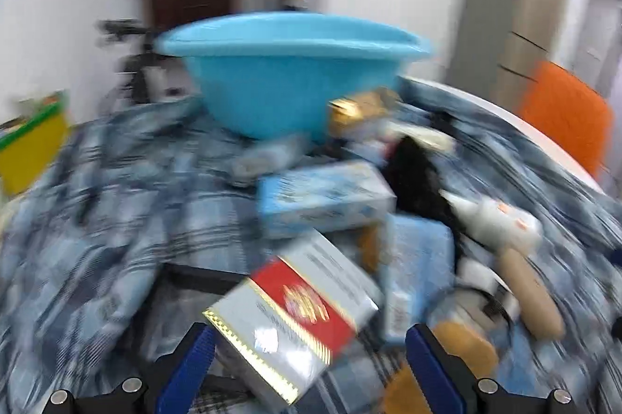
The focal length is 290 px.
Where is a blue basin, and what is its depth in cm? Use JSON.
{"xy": [291, 73], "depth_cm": 19.8}
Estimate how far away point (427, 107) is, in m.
0.359
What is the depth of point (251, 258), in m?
0.203
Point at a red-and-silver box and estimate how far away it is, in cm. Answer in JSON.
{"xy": [296, 312], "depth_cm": 13.6}
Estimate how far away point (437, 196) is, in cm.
19.7
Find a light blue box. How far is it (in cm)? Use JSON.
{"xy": [324, 200], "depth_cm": 19.2}
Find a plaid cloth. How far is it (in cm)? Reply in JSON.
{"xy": [91, 224], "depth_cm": 20.8}
